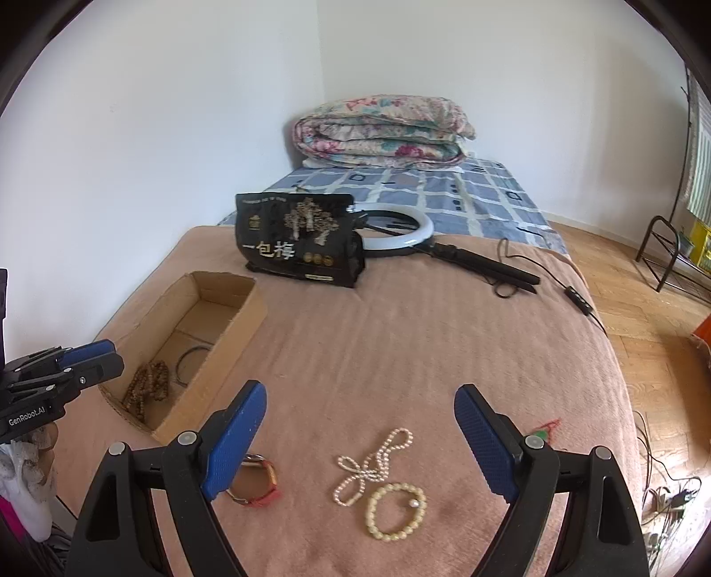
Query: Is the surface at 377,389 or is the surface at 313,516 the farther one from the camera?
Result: Of the surface at 377,389 and the surface at 313,516, the one sitting further away is the surface at 377,389.
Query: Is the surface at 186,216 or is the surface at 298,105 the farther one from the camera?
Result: Of the surface at 186,216 and the surface at 298,105, the one sitting further away is the surface at 298,105.
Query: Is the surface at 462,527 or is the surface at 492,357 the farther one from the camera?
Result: Of the surface at 462,527 and the surface at 492,357, the one sitting further away is the surface at 492,357.
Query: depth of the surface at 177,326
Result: The surface at 177,326 lies at roughly 394 mm from the camera.
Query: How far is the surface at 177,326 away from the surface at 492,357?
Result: Taking depth into account, the surface at 177,326 and the surface at 492,357 are 492 mm apart.
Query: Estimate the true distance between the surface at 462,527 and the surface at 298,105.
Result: A string stretched from the surface at 462,527 to the surface at 298,105 would measure 1497 mm.
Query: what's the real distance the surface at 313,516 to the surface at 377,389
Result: The Euclidean distance from the surface at 313,516 to the surface at 377,389 measures 162 mm.
